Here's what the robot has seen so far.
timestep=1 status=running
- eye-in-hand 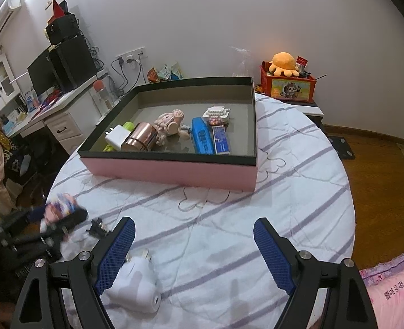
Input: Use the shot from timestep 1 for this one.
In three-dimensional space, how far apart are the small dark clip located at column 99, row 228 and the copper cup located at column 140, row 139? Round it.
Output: 14 cm
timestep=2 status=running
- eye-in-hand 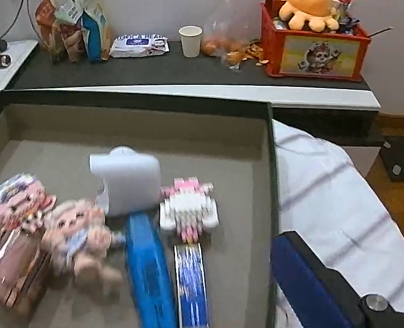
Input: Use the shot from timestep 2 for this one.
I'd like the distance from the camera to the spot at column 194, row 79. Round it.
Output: 96 cm
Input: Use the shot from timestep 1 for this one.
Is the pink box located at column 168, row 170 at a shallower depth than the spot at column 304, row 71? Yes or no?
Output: Yes
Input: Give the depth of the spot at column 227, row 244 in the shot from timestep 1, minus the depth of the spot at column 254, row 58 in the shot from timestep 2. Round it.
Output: -88 cm
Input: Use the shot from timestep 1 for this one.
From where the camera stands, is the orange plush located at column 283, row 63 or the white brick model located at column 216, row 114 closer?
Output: The white brick model
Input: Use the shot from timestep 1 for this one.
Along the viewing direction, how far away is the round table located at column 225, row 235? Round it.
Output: 18 cm
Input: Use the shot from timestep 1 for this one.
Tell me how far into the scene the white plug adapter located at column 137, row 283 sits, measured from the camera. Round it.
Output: 12 cm
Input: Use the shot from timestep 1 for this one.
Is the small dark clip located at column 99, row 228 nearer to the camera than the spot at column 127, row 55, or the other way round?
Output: The small dark clip located at column 99, row 228
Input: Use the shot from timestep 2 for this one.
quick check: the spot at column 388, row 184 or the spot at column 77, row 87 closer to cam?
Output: The spot at column 77, row 87
